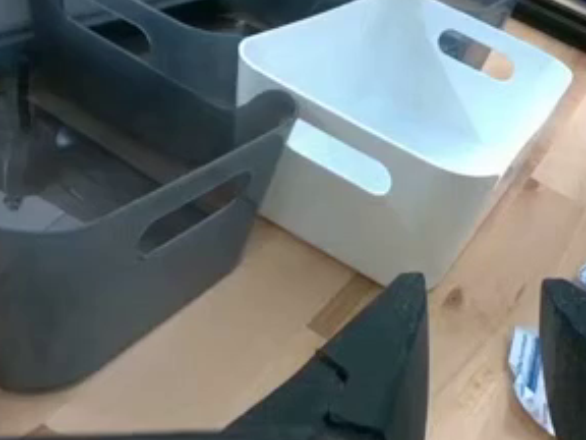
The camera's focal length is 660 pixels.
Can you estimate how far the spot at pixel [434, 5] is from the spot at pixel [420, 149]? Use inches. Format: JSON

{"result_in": 3.9}

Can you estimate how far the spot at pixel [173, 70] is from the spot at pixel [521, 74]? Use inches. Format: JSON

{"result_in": 8.8}

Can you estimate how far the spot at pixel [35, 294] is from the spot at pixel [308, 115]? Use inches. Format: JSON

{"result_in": 4.9}

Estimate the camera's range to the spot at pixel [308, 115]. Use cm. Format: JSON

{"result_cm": 28.5}

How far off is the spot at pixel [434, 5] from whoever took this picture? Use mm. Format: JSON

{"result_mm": 430}

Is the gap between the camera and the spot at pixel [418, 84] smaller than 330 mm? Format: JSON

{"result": false}

